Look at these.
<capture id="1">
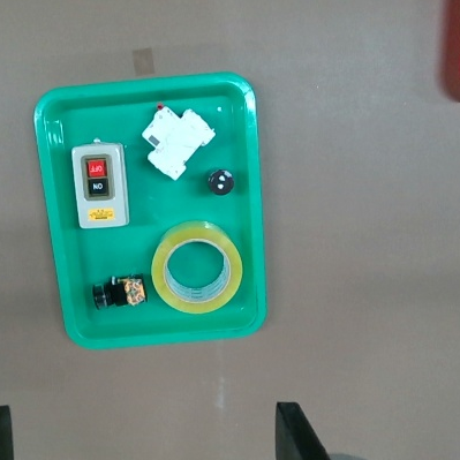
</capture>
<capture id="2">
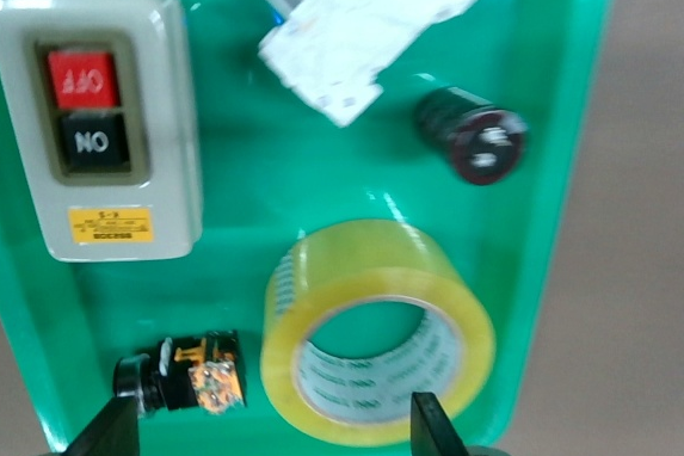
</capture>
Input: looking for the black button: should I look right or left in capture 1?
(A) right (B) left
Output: (B)
